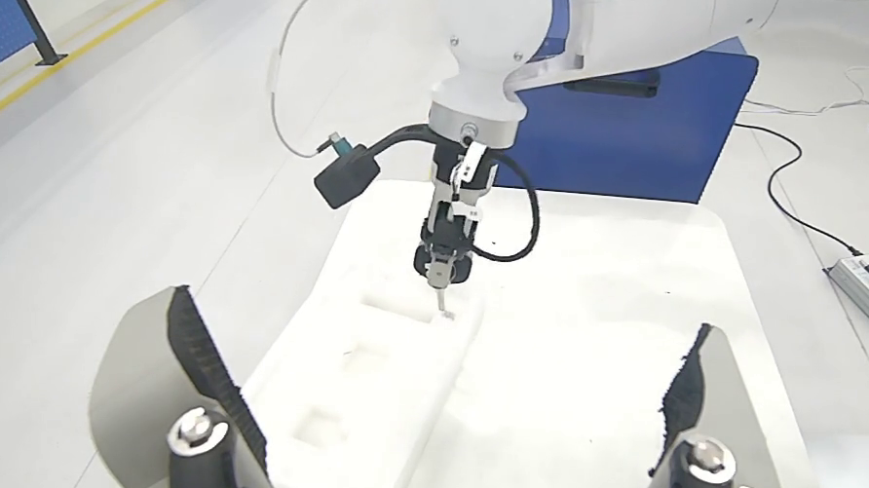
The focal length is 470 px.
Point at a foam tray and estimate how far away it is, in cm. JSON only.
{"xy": [366, 406], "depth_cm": 48.5}
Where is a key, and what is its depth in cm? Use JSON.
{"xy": [442, 303], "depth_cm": 57.6}
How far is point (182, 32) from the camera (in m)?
2.905
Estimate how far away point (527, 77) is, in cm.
33.8
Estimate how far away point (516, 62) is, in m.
0.314
